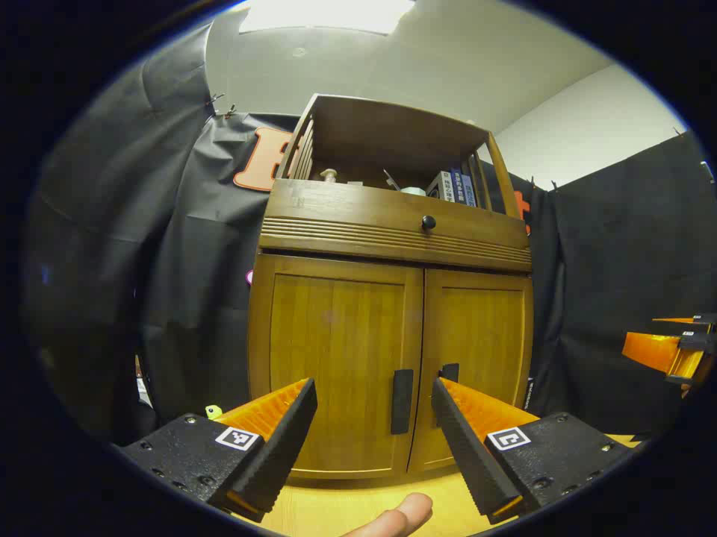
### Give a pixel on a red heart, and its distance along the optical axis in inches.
I can't answer that: there isn't a red heart in the photo.

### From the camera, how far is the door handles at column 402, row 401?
Approximately 12.9 in.

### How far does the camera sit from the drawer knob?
The camera is 15.0 in from the drawer knob.

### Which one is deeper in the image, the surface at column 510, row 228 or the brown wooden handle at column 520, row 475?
The camera can't see the brown wooden handle from here.

